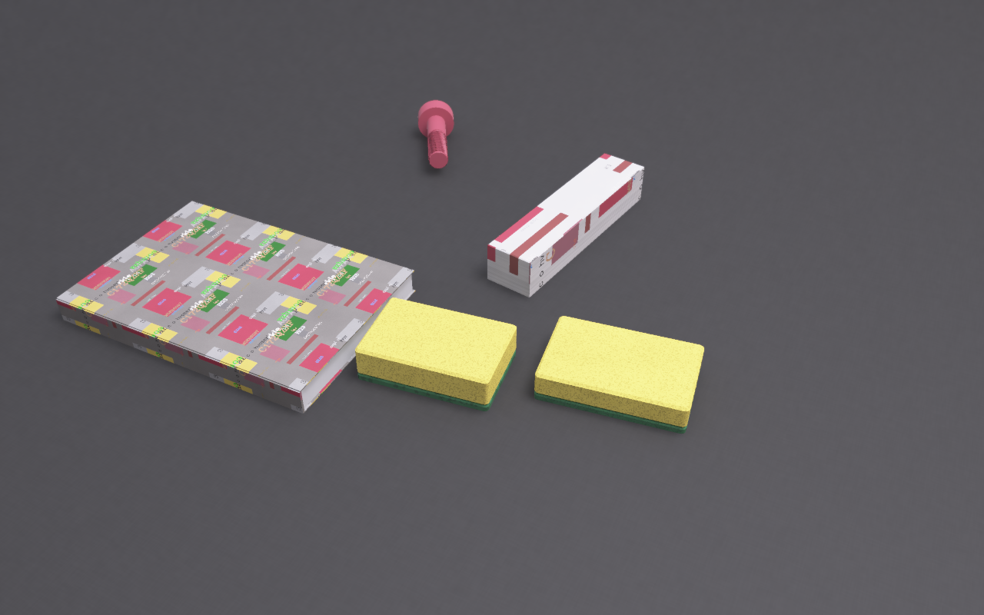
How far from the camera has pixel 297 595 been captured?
1.798 feet

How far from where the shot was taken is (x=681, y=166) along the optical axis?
0.943 metres

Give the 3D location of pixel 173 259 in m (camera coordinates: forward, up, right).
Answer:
(0.775, 0.041, -0.270)

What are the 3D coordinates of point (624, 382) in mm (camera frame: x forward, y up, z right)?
(656, -54, 95)

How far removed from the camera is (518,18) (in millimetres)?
1251

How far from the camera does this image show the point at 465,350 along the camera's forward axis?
673 mm

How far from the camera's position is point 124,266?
767 millimetres

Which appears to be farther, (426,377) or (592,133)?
(592,133)

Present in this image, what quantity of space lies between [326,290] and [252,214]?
175mm

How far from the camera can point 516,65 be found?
113.1 cm

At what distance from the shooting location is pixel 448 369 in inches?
25.90

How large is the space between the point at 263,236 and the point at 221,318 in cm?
11.4

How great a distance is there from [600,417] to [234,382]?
273 mm

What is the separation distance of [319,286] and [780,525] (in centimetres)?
39.6

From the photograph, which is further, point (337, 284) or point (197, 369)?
point (337, 284)

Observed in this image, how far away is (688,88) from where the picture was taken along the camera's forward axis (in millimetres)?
1085

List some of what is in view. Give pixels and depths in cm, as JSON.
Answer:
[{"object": "book", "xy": [239, 302], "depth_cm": 73.0}, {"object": "sponge", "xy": [619, 373], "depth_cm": 66.3}]

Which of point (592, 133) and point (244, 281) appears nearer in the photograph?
point (244, 281)
